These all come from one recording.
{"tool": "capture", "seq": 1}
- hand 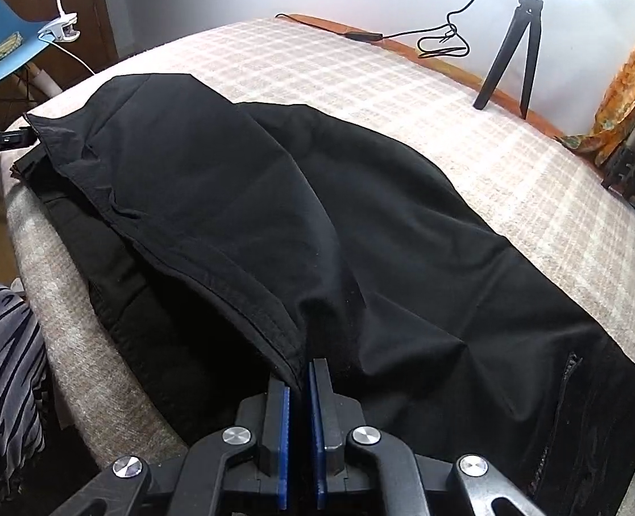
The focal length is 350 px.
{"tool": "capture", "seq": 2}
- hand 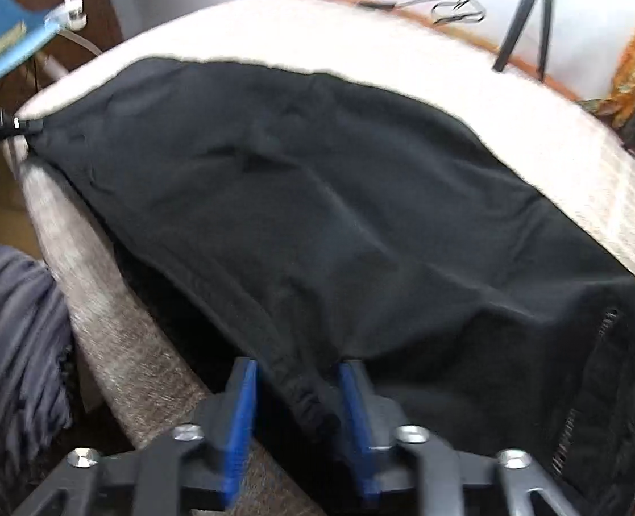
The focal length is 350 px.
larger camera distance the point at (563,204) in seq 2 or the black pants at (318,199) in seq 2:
point at (563,204) in seq 2
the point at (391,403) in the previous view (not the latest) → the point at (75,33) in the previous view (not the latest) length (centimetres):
94.9
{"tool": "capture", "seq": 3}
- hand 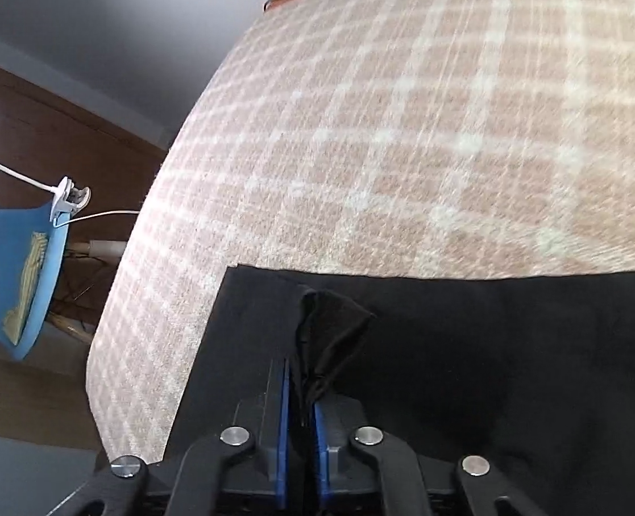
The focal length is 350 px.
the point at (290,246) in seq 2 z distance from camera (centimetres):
17.6
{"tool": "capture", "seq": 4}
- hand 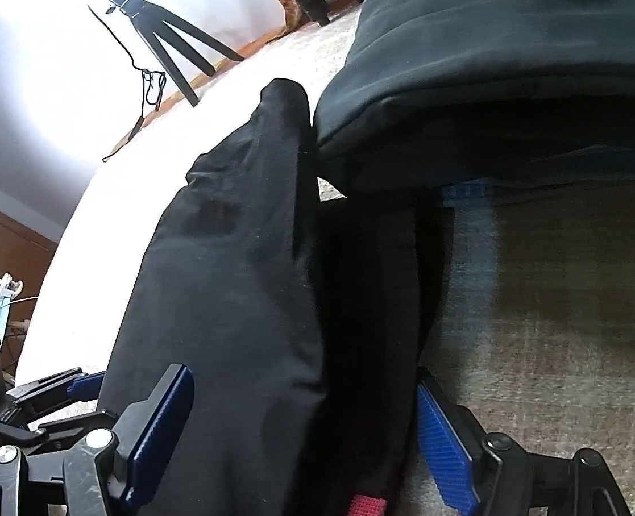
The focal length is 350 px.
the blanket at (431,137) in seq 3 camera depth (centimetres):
15.8
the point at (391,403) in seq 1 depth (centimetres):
15.1
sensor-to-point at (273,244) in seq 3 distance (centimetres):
20.3
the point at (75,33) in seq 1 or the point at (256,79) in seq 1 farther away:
point at (75,33) in seq 1
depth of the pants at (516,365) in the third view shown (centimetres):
9.9
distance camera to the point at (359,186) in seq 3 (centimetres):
17.6
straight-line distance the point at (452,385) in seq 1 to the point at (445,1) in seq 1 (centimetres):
55.9
